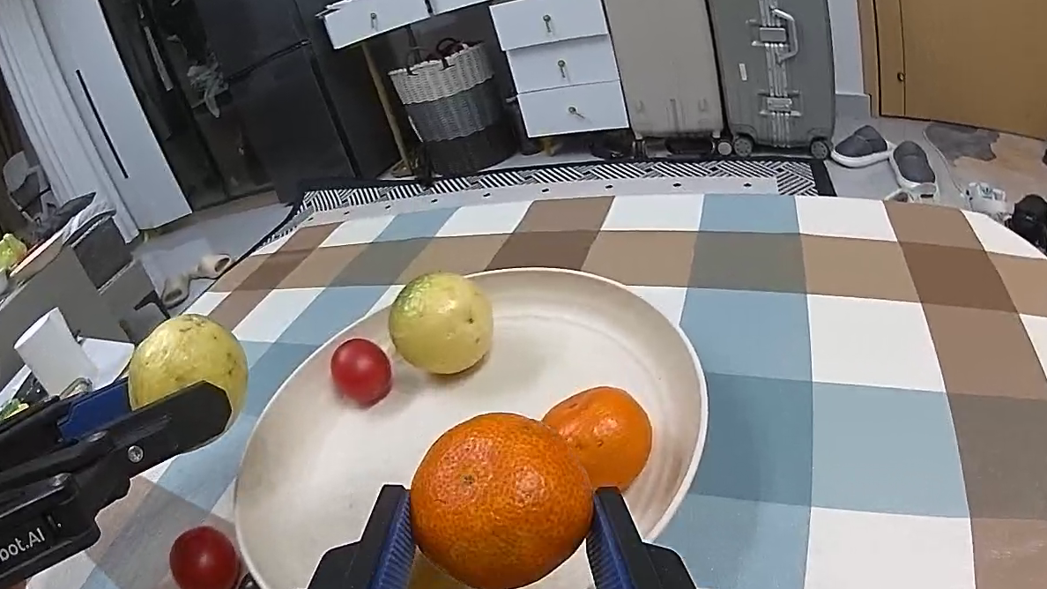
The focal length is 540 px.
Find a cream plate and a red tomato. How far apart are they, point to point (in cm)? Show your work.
Cream plate: pixel (320, 456), depth ≈ 24.6 cm
Red tomato: pixel (359, 364), depth ≈ 25.2 cm
Difference in the image plane ≈ 4.7 cm
Depth difference = 25.2 - 24.6 = 0.6 cm
Distance = √(difference in the image plane² + depth difference²) = √(4.7² + 0.6²) = 4.7 cm
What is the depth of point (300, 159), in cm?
201.7
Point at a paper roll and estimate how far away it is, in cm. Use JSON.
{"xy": [50, 353], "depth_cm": 56.3}
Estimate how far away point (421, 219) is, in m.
0.439
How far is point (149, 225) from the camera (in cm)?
279.3
